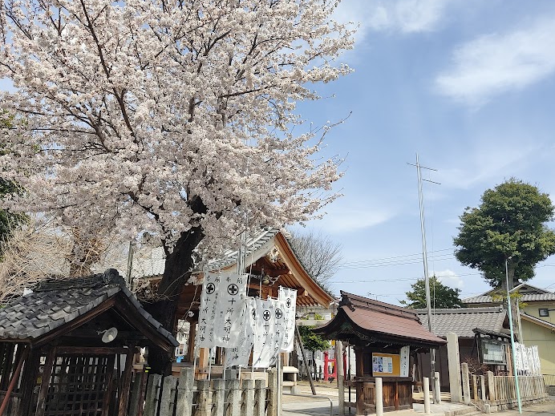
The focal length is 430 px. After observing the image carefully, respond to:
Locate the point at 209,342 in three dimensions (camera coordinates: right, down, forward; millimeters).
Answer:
(-1525, 3023, 9553)

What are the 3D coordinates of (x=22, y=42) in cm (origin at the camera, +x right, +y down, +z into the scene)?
(-487, -317, 795)

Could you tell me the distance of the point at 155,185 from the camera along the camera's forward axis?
8932mm

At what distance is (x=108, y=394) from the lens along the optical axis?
7505 millimetres

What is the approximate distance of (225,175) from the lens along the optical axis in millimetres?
8781

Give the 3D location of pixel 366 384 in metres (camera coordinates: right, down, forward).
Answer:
(2.91, 5.75, 14.09)

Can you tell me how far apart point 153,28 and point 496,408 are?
21418 mm

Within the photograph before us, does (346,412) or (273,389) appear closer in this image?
(273,389)

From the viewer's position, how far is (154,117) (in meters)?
9.20

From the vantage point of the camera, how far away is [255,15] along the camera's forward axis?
8.90 metres

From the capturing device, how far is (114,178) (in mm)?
8205

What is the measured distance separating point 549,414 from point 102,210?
20647 millimetres

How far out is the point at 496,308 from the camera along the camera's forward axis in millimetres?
27987

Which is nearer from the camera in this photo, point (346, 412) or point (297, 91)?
point (297, 91)

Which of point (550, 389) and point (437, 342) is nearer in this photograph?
point (437, 342)

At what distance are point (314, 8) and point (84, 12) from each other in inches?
204

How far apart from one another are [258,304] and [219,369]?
6907mm

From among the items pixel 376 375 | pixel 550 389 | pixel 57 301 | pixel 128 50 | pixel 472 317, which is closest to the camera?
pixel 57 301

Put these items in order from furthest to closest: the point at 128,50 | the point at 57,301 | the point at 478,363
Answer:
the point at 478,363
the point at 128,50
the point at 57,301

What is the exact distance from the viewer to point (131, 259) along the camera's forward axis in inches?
515

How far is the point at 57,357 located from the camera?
23.1 feet

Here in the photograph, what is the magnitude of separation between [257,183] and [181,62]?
318cm

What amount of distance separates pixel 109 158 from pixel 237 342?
495 cm
